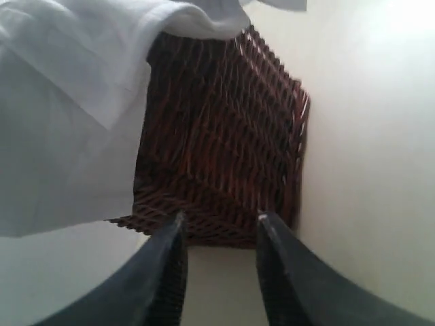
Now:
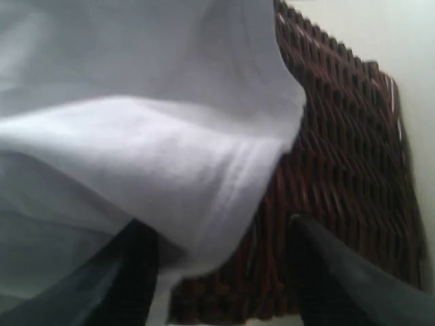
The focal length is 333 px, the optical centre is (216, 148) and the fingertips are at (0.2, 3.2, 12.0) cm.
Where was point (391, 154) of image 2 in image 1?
[291, 141]
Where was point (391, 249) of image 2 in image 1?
[272, 195]
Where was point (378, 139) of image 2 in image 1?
[284, 128]
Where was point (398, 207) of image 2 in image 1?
[285, 174]
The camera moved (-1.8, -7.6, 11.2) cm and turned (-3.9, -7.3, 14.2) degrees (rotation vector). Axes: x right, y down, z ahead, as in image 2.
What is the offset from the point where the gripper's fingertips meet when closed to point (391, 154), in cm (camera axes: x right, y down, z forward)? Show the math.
Same point in image 1: (291, 141)
Lens distortion: small
Without the rotation = (291, 141) rotated by (3.9, 7.3, -14.2) degrees = (330, 93)
Parallax in x = 330 - 391 = -61 px
Pixels from centre = 330 - 216 = 114 px
Depth = (focal length × move right - pixels from centre × move ahead) / parallax = (333 × (-1.8) - 114 × 11.2) / (-61) = (-599.4 - 1276.8) / (-61) = -1876.2 / (-61) = 30.8 cm
Right of the camera ≈ 16.0 cm
Down from the camera ≈ 0.6 cm
From the fingertips = (right, down, depth) - fingertips = (16.0, 0.6, 30.8) - (0.2, 3.2, 12.0) = (15.8, -2.6, 18.8) cm
Would the fingertips close on that exact spot? no
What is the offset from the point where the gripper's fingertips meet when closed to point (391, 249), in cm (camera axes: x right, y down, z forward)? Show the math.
Same point in image 1: (272, 195)
Lens distortion: small
Without the rotation = (272, 195) rotated by (3.9, 7.3, -14.2) degrees = (323, 153)
Parallax in y = 153 - 249 = -96 px
Pixels from centre = 153 - 148 = 5 px
Depth = (focal length × move down - pixels from centre × move ahead) / parallax = (333 × (-7.6) - 5 × 11.2) / (-96) = (-2530.8 - 56) / (-96) = -2586.8 / (-96) = 26.9 cm
Right of the camera ≈ 13.9 cm
Down from the camera ≈ 8.1 cm
From the fingertips = (right, down, depth) - fingertips = (13.9, 8.1, 26.9) - (0.2, 3.2, 12.0) = (13.7, 4.9, 14.9) cm
Would the fingertips close on that exact spot? no
